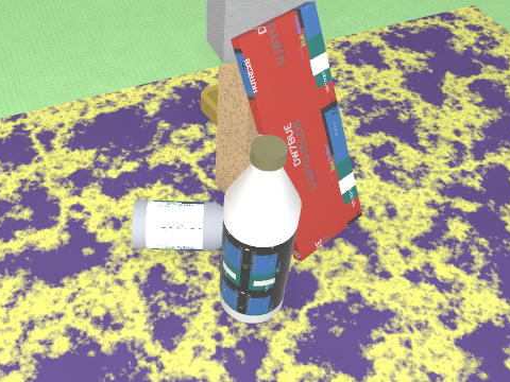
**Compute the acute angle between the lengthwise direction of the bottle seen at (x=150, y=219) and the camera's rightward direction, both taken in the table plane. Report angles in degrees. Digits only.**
1

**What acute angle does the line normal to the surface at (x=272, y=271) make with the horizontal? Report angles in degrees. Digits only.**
0

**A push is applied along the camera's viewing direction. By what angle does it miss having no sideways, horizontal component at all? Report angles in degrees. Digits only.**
43

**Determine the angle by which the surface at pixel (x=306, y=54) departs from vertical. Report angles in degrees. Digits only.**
28

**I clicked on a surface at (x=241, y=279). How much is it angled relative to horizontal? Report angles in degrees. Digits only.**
90

